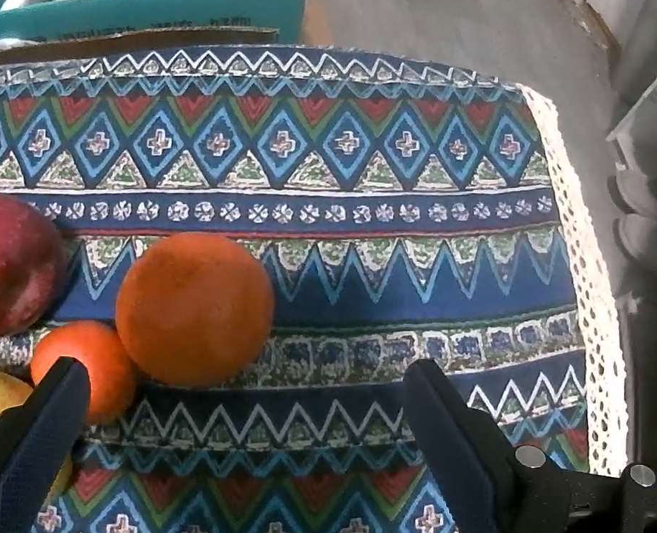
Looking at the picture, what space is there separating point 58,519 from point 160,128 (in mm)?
217

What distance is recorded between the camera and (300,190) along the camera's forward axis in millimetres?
241

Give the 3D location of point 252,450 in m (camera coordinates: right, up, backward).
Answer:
(-0.033, -0.086, -0.191)

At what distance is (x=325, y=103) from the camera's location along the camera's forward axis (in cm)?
25.1

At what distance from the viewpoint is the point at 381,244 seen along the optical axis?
0.24 meters

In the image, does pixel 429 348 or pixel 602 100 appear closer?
pixel 429 348

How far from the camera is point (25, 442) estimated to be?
0.07 metres

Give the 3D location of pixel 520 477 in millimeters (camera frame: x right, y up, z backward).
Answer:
(39, -40, -73)

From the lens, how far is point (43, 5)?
27.8cm

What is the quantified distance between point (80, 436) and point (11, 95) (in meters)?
0.21

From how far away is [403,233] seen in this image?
0.24 meters

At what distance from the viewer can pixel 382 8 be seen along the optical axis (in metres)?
0.92

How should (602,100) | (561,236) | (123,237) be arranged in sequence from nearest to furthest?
(123,237), (561,236), (602,100)

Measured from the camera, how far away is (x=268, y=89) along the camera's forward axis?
0.805ft

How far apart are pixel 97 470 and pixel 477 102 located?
30.2 cm

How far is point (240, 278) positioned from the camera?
168mm

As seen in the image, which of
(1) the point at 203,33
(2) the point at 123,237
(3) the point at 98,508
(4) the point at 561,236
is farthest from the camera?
(1) the point at 203,33

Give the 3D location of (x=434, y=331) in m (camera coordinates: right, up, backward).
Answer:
(0.056, -0.033, -0.225)

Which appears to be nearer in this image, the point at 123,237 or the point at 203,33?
the point at 123,237

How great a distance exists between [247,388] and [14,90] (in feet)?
0.75

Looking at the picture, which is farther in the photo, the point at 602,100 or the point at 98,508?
the point at 602,100

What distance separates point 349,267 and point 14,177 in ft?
0.66

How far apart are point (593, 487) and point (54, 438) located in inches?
4.63
